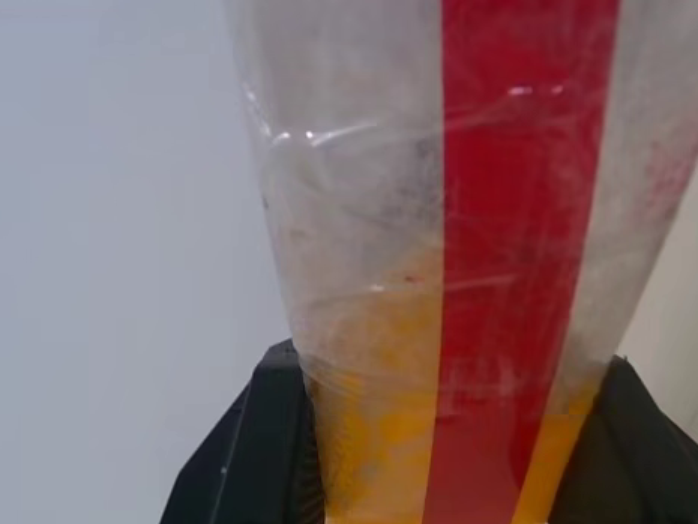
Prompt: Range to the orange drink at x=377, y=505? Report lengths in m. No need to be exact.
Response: Approx. 0.07 metres

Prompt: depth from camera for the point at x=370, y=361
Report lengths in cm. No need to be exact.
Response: Approx. 6 centimetres

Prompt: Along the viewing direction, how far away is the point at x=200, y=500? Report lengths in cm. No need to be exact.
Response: Approx. 6 centimetres

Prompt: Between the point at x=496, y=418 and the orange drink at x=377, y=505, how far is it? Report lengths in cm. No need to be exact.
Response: Approx. 2 centimetres

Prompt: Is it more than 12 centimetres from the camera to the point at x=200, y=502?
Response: No

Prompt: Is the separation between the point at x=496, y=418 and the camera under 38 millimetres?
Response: No

